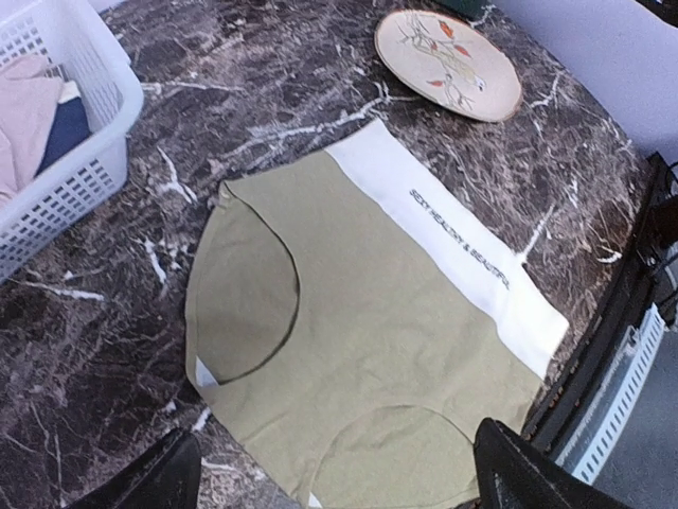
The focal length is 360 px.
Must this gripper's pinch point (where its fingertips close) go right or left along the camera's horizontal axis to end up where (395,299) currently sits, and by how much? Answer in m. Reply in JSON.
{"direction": "right", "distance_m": 0.051}

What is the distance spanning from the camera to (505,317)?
30.1 cm

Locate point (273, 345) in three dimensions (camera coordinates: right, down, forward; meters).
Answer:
(-0.042, 0.066, 0.264)

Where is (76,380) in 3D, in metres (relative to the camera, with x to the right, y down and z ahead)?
(-0.198, 0.097, 0.225)

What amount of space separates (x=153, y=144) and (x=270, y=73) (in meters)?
0.145

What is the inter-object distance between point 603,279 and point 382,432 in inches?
12.30

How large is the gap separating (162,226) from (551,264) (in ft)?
1.234

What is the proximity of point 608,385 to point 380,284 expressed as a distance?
0.285 m

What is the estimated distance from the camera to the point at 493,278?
311 millimetres

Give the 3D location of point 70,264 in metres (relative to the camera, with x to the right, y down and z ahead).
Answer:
(-0.219, 0.007, 0.253)

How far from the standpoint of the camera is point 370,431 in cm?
25.4

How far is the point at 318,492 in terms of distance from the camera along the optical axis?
0.232 metres

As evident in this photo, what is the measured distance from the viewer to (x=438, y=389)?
0.893 ft

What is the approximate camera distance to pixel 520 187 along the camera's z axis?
0.359 metres

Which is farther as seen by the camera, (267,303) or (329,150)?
(329,150)

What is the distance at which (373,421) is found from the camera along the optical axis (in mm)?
257

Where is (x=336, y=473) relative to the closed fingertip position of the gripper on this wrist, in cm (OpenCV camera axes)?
(0.2, 10.8, 14.6)

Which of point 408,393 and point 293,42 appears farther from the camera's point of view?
point 293,42

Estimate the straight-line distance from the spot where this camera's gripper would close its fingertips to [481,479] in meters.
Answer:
0.043

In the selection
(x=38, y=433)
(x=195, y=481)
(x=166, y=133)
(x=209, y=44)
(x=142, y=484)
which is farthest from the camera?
(x=209, y=44)

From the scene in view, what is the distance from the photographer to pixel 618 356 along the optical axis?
0.309 m

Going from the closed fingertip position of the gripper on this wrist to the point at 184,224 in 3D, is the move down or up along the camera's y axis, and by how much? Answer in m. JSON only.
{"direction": "up", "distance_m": 0.080}

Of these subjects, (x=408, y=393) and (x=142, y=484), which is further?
(x=408, y=393)

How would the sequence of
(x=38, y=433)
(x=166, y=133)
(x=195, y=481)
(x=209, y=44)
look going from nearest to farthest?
(x=195, y=481) < (x=38, y=433) < (x=166, y=133) < (x=209, y=44)

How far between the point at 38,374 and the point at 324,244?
267 millimetres

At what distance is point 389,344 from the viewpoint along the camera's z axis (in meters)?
0.278

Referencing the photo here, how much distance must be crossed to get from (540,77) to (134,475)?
2.049 feet
